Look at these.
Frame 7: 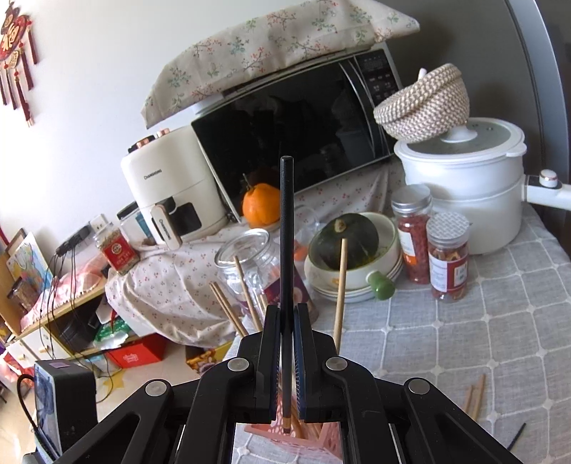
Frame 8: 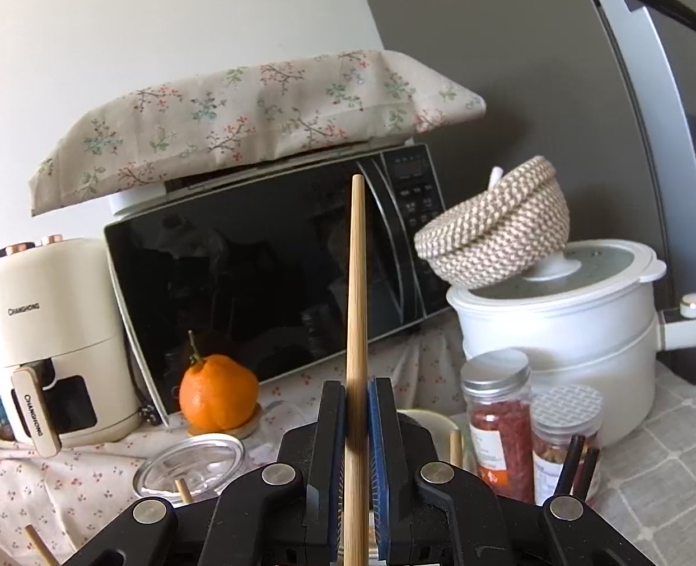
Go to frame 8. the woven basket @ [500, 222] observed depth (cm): 36.8
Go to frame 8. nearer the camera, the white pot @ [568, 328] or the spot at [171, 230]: white pot @ [568, 328]
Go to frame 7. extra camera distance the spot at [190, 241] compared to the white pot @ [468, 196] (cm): 35.1
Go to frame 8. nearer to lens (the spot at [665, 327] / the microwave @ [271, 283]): spot at [665, 327]
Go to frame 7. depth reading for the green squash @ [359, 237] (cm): 38.8
